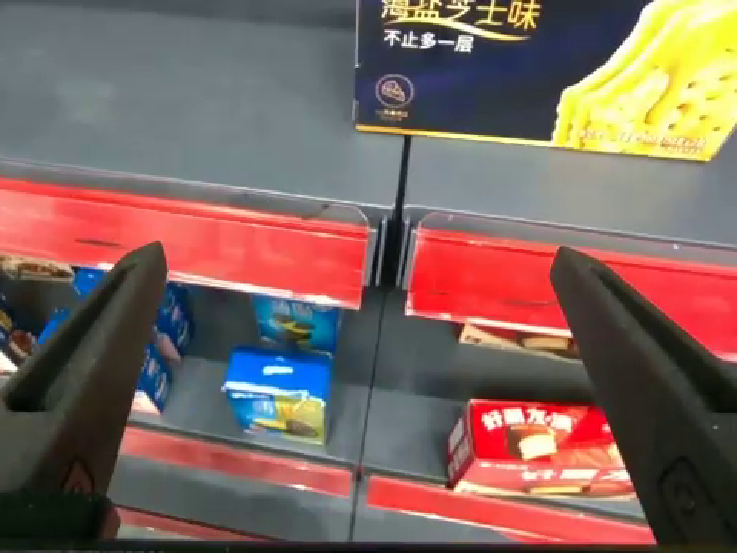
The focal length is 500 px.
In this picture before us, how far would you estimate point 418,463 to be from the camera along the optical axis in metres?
0.59

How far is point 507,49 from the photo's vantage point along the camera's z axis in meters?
0.21

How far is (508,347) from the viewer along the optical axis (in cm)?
66.3

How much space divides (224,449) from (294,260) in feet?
1.43

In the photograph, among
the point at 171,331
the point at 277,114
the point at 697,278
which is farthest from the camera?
the point at 171,331

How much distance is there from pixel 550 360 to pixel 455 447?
0.643ft

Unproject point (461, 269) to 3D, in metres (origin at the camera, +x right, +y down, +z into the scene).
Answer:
(0.040, -0.003, 0.222)

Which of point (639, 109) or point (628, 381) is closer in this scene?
point (628, 381)

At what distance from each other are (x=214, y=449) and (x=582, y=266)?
1.844 feet

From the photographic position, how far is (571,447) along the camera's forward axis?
48.7 centimetres

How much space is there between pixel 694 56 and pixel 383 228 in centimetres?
13.7

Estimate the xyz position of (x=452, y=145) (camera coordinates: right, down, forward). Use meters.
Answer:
(0.040, -0.063, 0.246)

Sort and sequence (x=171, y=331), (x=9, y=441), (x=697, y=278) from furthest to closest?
(x=171, y=331) > (x=697, y=278) > (x=9, y=441)

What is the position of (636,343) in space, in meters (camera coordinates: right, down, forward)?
(0.048, 0.012, 0.095)

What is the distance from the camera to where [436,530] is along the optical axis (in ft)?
1.97

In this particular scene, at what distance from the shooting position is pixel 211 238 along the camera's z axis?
0.743 ft

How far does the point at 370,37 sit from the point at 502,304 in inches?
5.06

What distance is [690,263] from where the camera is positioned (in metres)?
0.21

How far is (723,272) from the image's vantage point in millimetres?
211

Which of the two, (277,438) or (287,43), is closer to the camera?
(287,43)

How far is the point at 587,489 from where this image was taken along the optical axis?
531 millimetres

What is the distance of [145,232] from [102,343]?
0.516ft

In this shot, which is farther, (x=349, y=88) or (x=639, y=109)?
(x=349, y=88)
